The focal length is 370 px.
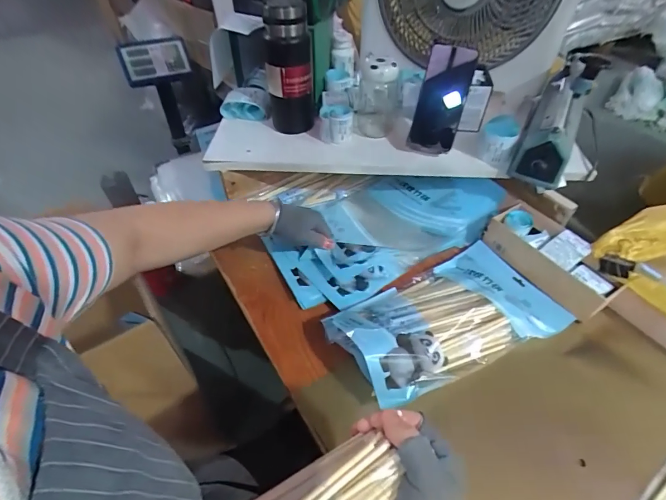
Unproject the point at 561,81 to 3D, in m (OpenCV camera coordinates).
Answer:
(0.427, -0.315, 0.699)

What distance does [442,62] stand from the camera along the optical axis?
0.70 metres

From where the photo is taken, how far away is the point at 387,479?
0.923 feet

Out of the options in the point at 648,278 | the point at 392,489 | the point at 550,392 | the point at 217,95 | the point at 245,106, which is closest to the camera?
the point at 392,489

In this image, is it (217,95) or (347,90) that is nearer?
(347,90)

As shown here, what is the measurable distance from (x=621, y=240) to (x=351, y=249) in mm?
412

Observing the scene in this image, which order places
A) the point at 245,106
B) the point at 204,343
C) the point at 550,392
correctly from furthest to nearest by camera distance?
the point at 204,343 > the point at 245,106 > the point at 550,392

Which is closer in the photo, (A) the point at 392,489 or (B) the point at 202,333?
(A) the point at 392,489

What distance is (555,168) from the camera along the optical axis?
0.60 meters

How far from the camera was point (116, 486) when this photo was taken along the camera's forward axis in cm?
21.0

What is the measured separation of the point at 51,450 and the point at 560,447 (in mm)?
528

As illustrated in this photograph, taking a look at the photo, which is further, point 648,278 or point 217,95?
point 217,95

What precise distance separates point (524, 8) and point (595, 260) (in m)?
0.47

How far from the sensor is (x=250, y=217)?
51.3cm

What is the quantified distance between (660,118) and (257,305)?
87.38 inches

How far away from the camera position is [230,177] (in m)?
0.69

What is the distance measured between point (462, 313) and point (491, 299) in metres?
0.05

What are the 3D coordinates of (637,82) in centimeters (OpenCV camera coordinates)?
(163.8, -89.9, 201.2)

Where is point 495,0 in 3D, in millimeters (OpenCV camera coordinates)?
(300, -462, 693)

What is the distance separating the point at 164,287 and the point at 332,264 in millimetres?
763

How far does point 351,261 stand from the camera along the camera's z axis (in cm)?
60.1

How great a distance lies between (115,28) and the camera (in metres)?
1.96

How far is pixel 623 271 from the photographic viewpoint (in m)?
0.56
